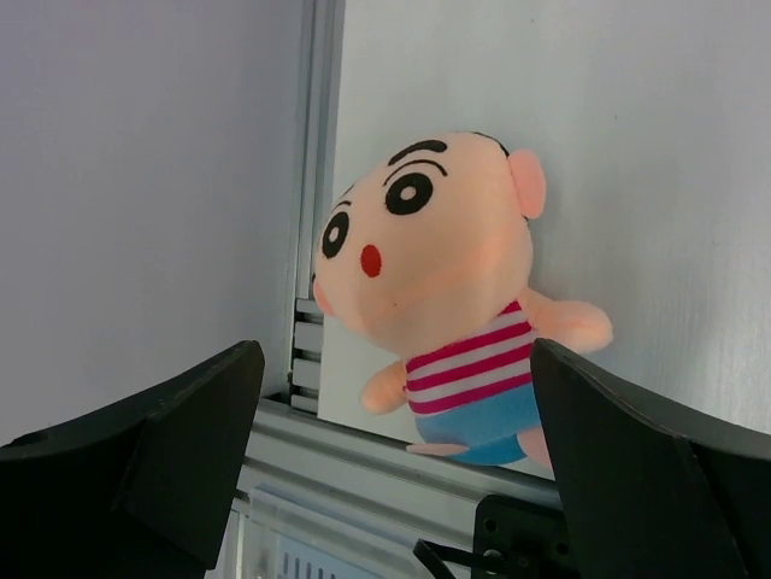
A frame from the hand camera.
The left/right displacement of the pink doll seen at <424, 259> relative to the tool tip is 1.2 cm to the right.
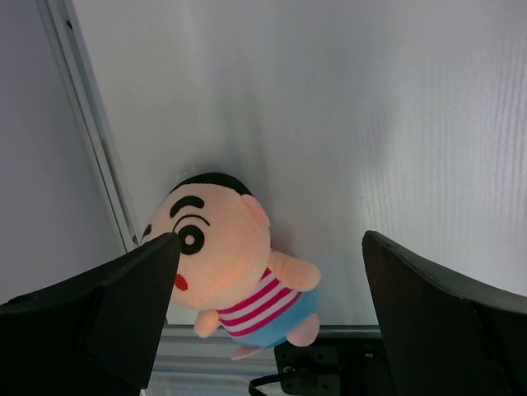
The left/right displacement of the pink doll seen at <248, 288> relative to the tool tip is 1.7 cm to the left.
